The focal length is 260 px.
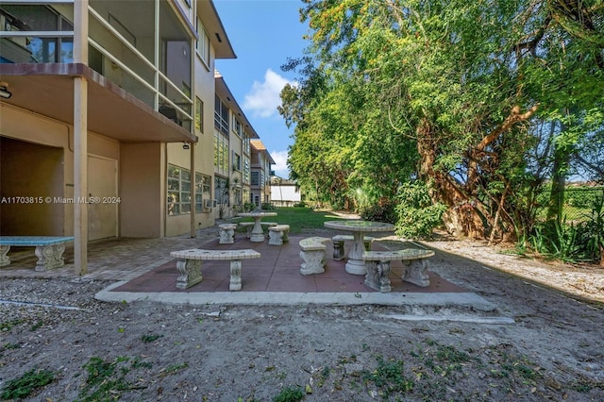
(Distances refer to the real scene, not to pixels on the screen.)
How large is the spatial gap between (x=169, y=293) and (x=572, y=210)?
30.1 feet

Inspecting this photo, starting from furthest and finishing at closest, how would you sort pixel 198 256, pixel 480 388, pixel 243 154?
pixel 243 154 > pixel 198 256 > pixel 480 388

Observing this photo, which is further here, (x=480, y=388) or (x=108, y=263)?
(x=108, y=263)

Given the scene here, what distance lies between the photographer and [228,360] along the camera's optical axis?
210 cm

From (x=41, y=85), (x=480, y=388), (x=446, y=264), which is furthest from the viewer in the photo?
(x=446, y=264)

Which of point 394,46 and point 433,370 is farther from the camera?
point 394,46

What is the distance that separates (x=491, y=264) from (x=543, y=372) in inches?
161

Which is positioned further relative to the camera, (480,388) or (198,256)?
(198,256)

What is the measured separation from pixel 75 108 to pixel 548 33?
8621mm

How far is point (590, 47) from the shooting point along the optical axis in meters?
4.09

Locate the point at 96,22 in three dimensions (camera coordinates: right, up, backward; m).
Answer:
(-5.43, 4.74, -6.79)

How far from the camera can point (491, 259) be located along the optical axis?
6039 mm

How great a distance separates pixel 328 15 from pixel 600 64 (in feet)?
23.7

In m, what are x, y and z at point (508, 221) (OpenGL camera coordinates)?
(6.03, -0.59, -7.51)

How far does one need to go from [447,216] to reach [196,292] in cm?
879

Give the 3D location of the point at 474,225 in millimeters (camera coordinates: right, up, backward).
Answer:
(5685, -794, -8469)

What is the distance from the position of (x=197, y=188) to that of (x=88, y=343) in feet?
28.2

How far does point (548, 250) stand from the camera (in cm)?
650

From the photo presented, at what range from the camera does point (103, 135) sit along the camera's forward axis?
715 centimetres

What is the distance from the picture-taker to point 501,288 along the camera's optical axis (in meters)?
4.01

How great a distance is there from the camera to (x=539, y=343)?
8.04 ft

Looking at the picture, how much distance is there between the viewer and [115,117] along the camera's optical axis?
18.6 feet

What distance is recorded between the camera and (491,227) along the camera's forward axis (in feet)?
26.3
